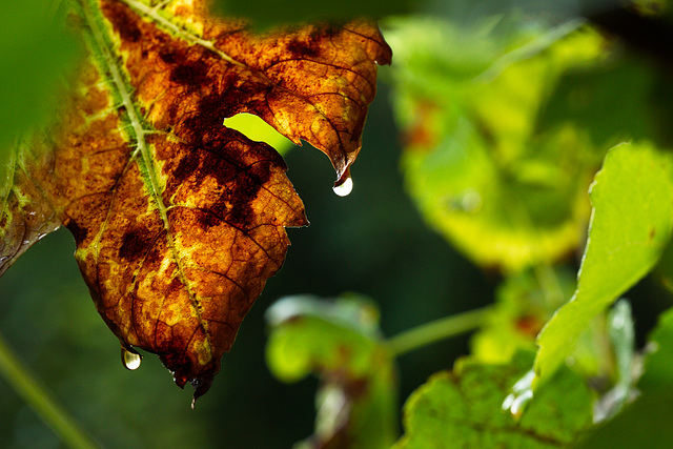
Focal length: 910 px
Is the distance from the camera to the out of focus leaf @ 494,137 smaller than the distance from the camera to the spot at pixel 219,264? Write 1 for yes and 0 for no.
0

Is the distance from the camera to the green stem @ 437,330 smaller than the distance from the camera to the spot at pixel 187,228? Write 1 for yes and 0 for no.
0

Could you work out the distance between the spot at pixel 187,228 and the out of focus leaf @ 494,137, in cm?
17

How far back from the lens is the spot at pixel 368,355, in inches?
13

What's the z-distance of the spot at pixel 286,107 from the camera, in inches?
7

